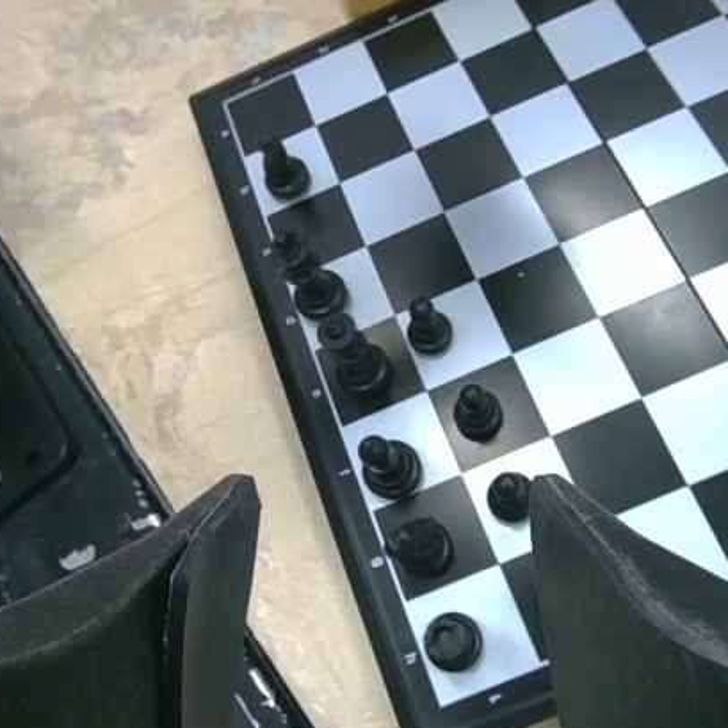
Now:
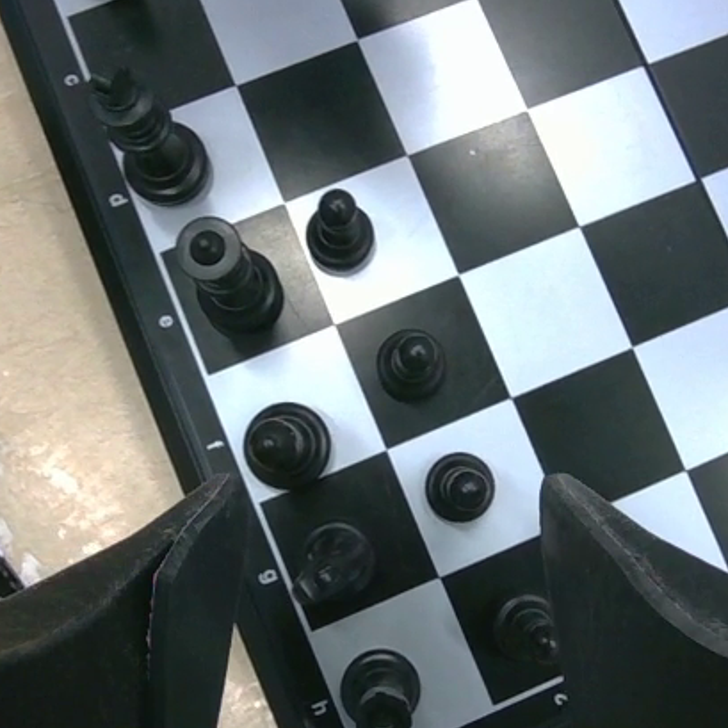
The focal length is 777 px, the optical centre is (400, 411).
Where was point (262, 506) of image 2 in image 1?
[375, 512]
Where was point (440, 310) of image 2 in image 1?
[500, 378]
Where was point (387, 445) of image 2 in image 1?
[461, 470]
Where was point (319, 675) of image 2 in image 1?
[411, 633]
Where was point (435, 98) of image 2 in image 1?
[495, 243]
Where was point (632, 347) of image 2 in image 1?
[641, 398]
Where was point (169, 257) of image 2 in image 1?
[320, 352]
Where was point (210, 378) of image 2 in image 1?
[344, 429]
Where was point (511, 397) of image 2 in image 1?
[551, 435]
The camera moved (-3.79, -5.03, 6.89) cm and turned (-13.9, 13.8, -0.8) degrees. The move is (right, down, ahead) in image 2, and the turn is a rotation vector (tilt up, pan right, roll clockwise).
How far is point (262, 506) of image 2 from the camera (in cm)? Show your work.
Match in image 1: (375, 512)
Lens distortion: small
Without the rotation = (375, 512) rotated by (13.9, -13.8, 0.8) degrees = (182, 320)
Shift in y = 320 - 506 = -186 px
Pixels from centre = 320 - 411 = -91 px
Depth = (focal length · move down - pixels from centre · move ahead) / shift = (777 · (-5.03) - (-91) · 6.89) / (-186) = (-3908.31 - (-626.99)) / (-186) = -3281.32 / (-186) = 17.6 cm
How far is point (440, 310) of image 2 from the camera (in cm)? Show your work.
Match in image 1: (500, 378)
Lens distortion: small
Without the rotation = (500, 378) rotated by (13.9, -13.8, 0.8) degrees = (313, 183)
Shift in x = 313 - 440 = -127 px
Pixels from centre = 313 - 400 = -87 px
Depth = (focal length · move right - pixels from centre · move ahead) / shift = (777 · (-3.79) - (-87) · 6.89) / (-127) = (-2944.83 - (-599.43)) / (-127) = -2345.4 / (-127) = 18.5 cm
